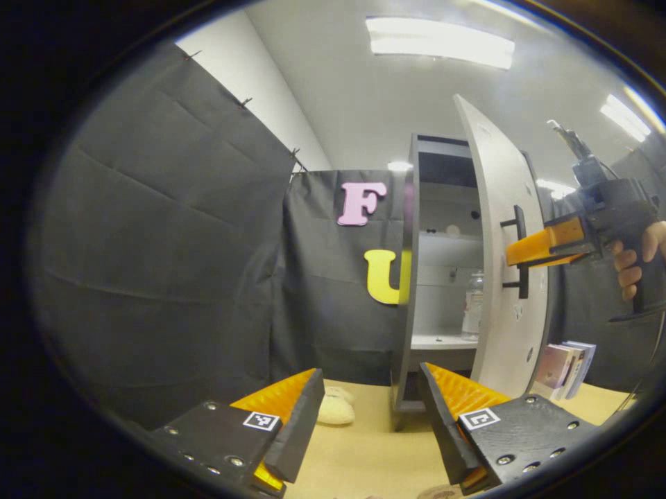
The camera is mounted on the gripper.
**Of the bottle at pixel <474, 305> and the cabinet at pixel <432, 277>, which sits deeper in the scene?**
the cabinet

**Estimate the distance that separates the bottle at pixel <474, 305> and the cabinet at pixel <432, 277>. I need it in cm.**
My estimate is 28.3 cm.

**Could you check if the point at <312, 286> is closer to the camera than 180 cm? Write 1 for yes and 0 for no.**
1

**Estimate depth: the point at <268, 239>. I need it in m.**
It's roughly 1.204 m from the lens.

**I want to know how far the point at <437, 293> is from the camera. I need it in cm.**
71.6 cm, roughly.

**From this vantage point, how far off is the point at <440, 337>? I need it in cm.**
Around 50.8 cm.

